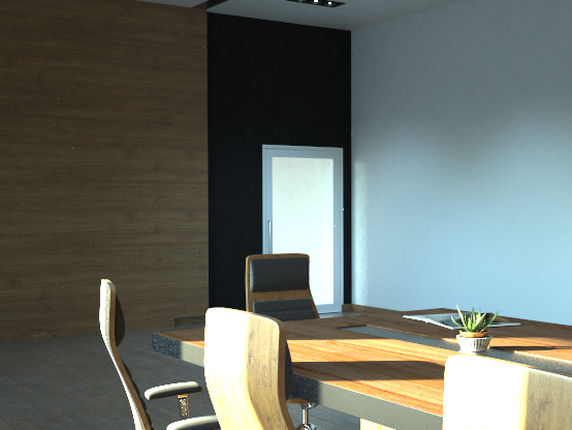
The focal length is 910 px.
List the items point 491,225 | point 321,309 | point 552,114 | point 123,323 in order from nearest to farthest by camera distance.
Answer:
point 123,323
point 552,114
point 491,225
point 321,309

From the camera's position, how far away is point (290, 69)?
1165cm

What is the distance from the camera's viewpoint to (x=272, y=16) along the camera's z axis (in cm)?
1126

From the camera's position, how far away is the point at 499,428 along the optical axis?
1520 millimetres

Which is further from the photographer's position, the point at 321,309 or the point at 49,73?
the point at 321,309

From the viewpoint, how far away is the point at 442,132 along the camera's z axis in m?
10.5

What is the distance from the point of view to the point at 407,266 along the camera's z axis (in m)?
11.1

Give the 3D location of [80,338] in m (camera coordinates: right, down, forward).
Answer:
(-2.17, 1.31, 9.90)

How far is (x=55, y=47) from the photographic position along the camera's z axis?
1007cm

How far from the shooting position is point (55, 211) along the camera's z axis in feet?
33.0

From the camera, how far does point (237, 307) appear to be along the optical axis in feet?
37.1

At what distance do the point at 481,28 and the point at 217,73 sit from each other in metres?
3.22

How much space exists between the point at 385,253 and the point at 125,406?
5.62 meters

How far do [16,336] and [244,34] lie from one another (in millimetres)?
4430

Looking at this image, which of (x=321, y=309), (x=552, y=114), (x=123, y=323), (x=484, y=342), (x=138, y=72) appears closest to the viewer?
(x=123, y=323)

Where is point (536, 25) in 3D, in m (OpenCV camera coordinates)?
(2.56, -1.94, 9.23)

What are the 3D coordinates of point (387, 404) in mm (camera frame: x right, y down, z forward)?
(309, 576, 2757)

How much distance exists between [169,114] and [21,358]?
11.2 feet

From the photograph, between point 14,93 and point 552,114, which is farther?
point 14,93

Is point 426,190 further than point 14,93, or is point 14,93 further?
point 426,190

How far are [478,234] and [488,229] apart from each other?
0.57 ft

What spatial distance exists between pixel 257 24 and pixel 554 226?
4596mm

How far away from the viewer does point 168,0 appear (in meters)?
10.5
